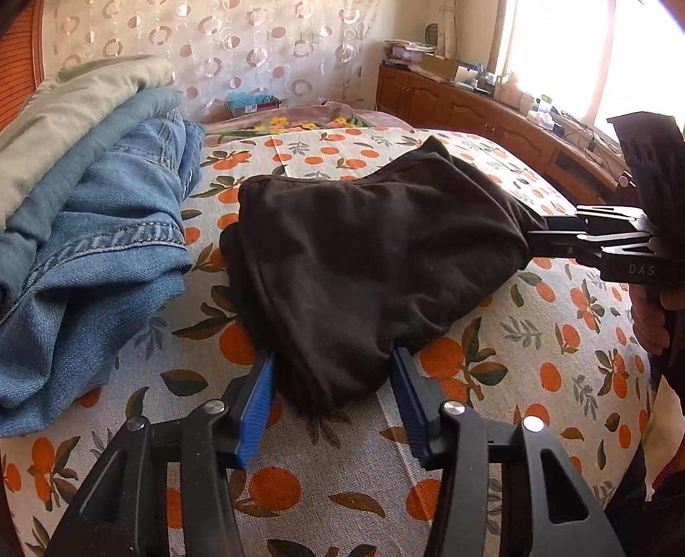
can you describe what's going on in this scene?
a dark piece of clothing is being handled on a bed covered in a fruit-and-leaf print, with a hand-held black gripper holding it on the right and another gripper's jaws reaching in from the bottom. a stack of folded clothes, including some denim, sits on the left. behind the bed there's a patterned curtain and a long wooden cabinet with clutter on top, next to a bright window.
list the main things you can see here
there's a dark garment, a pile of folded clothes, a printed bedspread, black grippers, a hand, a curtain, a wooden cabinet and a window.
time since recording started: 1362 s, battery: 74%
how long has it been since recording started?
it's been 1362 seconds since recording started.
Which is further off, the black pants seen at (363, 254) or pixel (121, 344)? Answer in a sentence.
The black pants seen at (363, 254) is further away.
